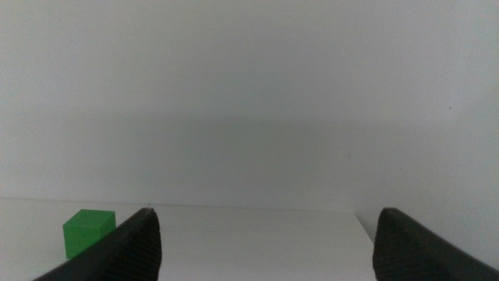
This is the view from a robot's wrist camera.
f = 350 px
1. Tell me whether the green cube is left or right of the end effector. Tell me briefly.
Left, I think.
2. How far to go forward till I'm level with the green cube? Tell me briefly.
Still 12.1in.
